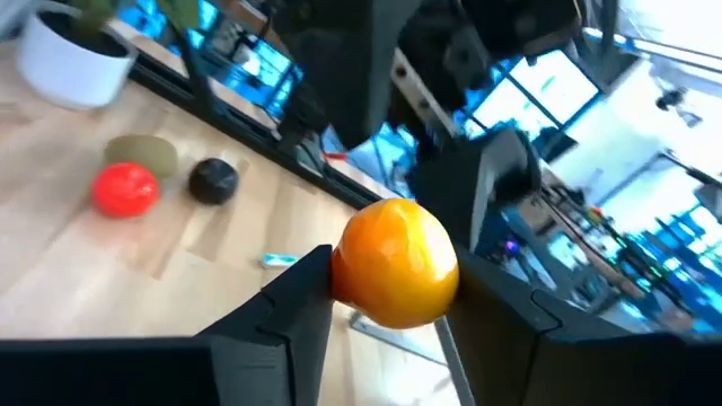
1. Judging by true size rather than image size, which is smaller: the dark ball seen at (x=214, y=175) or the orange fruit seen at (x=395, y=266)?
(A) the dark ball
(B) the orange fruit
(B) the orange fruit
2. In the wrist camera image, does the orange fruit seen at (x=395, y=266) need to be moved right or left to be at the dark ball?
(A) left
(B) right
(A) left
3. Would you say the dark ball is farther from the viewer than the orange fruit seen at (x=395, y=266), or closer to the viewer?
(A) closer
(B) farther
(B) farther
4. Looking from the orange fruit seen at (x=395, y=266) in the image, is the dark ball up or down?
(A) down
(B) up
(B) up
